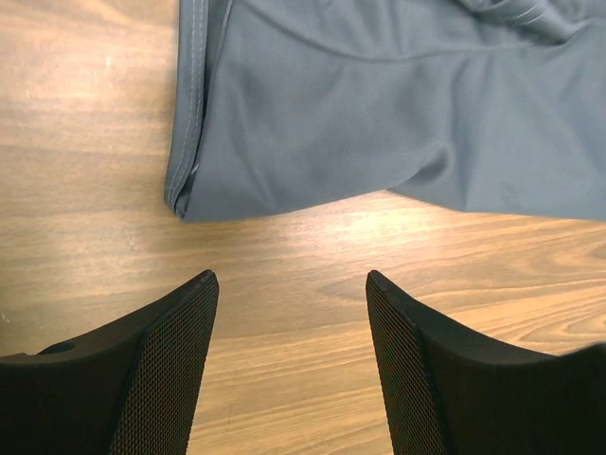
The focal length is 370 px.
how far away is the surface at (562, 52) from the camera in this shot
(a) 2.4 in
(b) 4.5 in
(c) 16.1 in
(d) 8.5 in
(d)
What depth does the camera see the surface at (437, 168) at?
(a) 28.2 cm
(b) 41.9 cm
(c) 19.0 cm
(c)
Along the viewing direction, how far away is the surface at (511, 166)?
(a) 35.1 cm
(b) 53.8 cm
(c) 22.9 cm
(c)
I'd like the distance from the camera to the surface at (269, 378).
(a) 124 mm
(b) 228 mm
(b)
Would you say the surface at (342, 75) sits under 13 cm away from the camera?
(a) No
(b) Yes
(a)
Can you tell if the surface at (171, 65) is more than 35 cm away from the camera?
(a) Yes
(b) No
(b)
